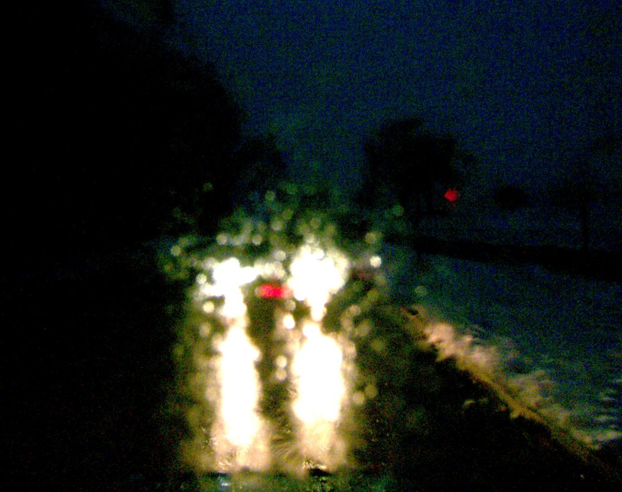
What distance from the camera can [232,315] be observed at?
27.8 ft

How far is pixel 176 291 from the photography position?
442 inches

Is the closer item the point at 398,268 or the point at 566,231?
the point at 398,268

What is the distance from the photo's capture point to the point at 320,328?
24.7ft

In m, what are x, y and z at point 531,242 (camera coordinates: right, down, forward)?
(10.43, -0.20, 25.74)

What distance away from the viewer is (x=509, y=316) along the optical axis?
724cm

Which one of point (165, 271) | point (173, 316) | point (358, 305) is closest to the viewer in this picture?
point (173, 316)

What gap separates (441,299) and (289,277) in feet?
8.76

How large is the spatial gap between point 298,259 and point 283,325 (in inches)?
42.7

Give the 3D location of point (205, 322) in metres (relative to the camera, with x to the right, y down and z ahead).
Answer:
(-1.78, 1.29, 7.99)

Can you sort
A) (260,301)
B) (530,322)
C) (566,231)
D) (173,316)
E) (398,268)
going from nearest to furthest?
(530,322) < (260,301) < (173,316) < (398,268) < (566,231)

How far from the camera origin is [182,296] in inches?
418

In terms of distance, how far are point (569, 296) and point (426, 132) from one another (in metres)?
38.2

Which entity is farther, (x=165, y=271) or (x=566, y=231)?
(x=566, y=231)

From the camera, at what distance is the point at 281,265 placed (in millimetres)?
7878

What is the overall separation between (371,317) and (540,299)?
8.55 feet

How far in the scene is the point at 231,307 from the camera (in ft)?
26.7

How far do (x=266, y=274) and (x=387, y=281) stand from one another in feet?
13.7

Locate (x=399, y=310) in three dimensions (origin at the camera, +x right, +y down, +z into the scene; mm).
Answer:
(1384, 1045, 8335)

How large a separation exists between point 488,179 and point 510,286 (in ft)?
62.8

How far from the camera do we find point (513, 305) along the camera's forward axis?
797cm

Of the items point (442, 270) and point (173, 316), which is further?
point (442, 270)

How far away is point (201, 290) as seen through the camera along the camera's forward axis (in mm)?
11545
